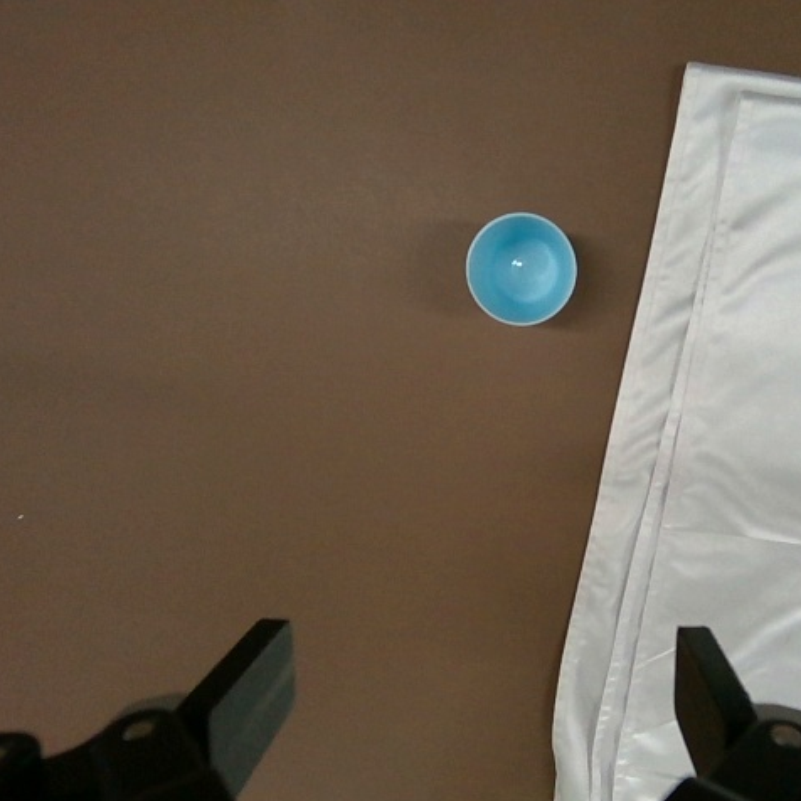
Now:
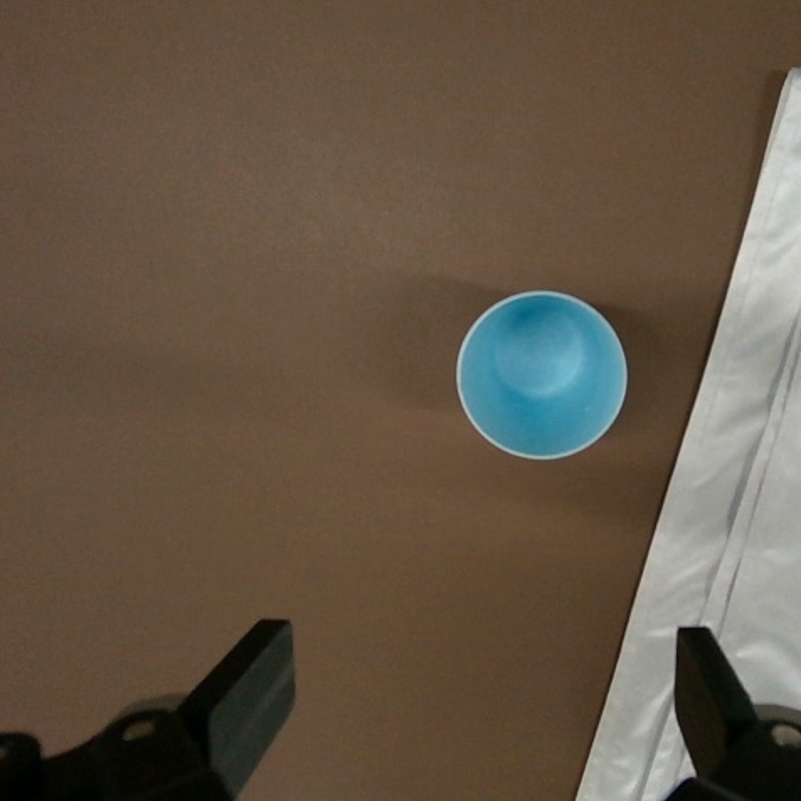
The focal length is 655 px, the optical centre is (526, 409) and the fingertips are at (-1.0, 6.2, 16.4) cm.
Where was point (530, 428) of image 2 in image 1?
[518, 310]
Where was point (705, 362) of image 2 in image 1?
[644, 272]
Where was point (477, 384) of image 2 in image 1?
[481, 278]
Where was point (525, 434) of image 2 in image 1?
[513, 312]
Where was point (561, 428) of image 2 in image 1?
[537, 306]
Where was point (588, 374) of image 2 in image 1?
[553, 270]
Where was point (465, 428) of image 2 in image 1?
[475, 322]
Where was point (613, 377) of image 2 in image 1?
[569, 269]
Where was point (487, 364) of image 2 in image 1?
[487, 266]
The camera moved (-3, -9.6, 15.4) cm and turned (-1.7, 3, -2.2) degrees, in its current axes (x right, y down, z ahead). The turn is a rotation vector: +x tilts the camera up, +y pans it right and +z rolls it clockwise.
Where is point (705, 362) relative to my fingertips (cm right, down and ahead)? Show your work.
Same point in image 1: (644, 272)
Lens distortion: small
With the camera's turn undone = (644, 272) rotated by (1.7, -3, 2.2) degrees = (615, 257)
Parallax in y = 257 − 362 = -105 px
Pixels from centre = 257 − 409 = -152 px
Depth = (focal length × move down − pixels from centre × move ahead) / parallax = (655 × (-9.6) − (-152) × 15.4) / (-105) = (-6288 − (-2340.8)) / (-105) = -3947.2 / (-105) = 37.6 cm
Right of the camera = (x − centre x) × depth / focal length = (705 − 526) × 37.6 / 655 = 10.3 cm
Down from the camera = (y − centre y) × depth / focal length = (362 − 409) × 37.6 / 655 = -2.7 cm
Offset = (right, down, depth) − fingertips = (10.3, -2.7, 37.6) − (-1.0, 6.2, 16.4) = (11.3, -8.9, 21.2) cm
Between the fingers? no
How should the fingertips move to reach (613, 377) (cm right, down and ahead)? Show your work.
Same point in image 1: (569, 269)
Lens distortion: small
With the camera's turn undone = (569, 269) rotated by (1.7, -3, 2.2) degrees = (541, 250)
Parallax in y = 250 − 377 = -127 px
Pixels from centre = 250 − 409 = -159 px
Depth = (focal length × move down − pixels from centre × move ahead) / parallax = (655 × (-9.6) − (-159) × 15.4) / (-127) = (-6288 − (-2448.6)) / (-127) = -3839.4 / (-127) = 30.2 cm
Right of the camera = (x − centre x) × depth / focal length = (613 − 526) × 30.2 / 655 = 4.0 cm
Down from the camera = (y − centre y) × depth / focal length = (377 − 409) × 30.2 / 655 = -1.5 cm
Offset = (right, down, depth) − fingertips = (4.0, -1.5, 30.2) − (-1.0, 6.2, 16.4) = (5.0, -7.7, 13.8) cm
Between the fingers? no
